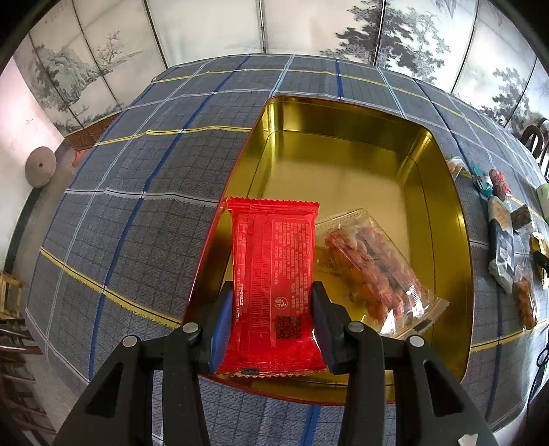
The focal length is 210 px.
Tell me how far it is between the point at (x=261, y=306) and the point at (x=380, y=389). Give it in inches. Leave out the unit.
2.8
How distant is the point at (x=429, y=187) from the point at (x=243, y=297), in inches? Leave out the unit.
7.9
Range to the point at (x=425, y=199), in inches? Leave out the unit.
6.8
Ranking the point at (x=429, y=187) and the point at (x=261, y=306) by distance from the camera, which comes out farther?
point at (x=429, y=187)
Pick the nearer of the point at (x=389, y=122) and the point at (x=380, y=389).
point at (x=380, y=389)
Work out how far the point at (x=243, y=297) is from the camera's viewpoint. Give it in inches. Leave out the unit.
4.1
What's the spatial distance between the point at (x=425, y=199) and the point at (x=139, y=225), in inches? Leave out the unit.
11.4
